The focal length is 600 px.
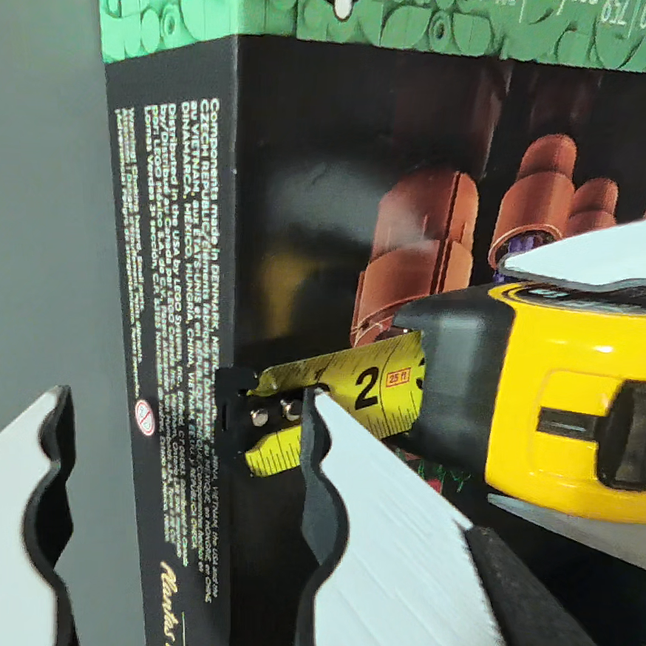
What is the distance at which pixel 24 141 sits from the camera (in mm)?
148

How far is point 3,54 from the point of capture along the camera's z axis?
142mm

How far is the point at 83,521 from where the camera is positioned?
0.578 feet

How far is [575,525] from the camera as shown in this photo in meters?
0.174

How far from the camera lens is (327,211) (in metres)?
0.147

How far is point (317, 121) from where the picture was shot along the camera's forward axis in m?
0.139

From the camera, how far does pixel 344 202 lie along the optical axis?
15.0 cm

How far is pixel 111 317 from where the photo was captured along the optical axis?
172 mm

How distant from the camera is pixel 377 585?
7.9cm

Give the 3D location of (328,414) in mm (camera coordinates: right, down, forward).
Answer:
(0, 19, 123)

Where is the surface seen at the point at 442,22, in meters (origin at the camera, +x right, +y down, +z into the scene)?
(0.023, -0.064, 0.161)
